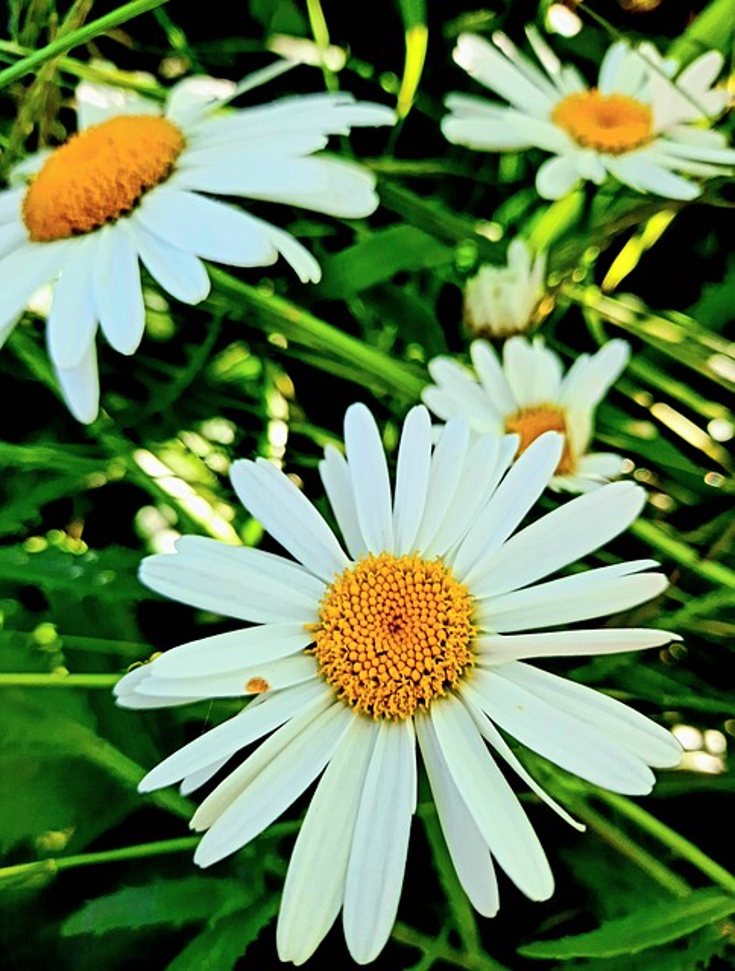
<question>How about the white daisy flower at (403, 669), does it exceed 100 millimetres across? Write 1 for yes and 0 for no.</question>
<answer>0</answer>
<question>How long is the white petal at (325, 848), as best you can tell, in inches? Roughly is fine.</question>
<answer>My estimate is 1 inch.</answer>
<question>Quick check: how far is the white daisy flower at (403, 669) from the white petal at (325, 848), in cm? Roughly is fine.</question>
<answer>Best guess: 2 centimetres.</answer>
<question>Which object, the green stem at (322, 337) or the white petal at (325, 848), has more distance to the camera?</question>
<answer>The green stem, by depth.</answer>
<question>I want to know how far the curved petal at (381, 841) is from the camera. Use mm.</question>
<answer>It's about 140 millimetres away.</answer>
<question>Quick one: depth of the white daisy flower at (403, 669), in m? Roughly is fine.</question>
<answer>Roughly 0.15 metres from the viewpoint.</answer>
